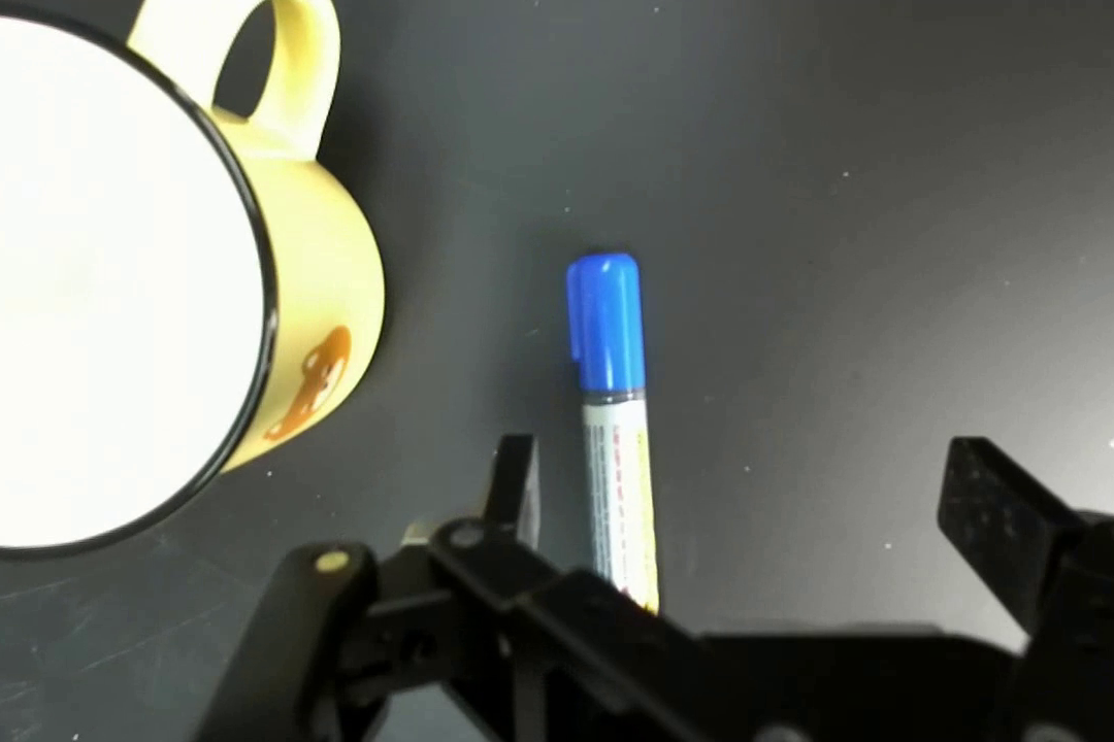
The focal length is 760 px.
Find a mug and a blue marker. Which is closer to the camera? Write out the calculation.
Mug: pixel (161, 274), depth ≈ 13.0 cm
Blue marker: pixel (605, 338), depth ≈ 20.2 cm
Comparison: 13.0 < 20.2
Closer to the camera: mug
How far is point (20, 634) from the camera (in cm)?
23.0
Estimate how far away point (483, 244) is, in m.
0.215
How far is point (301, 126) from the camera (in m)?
0.187
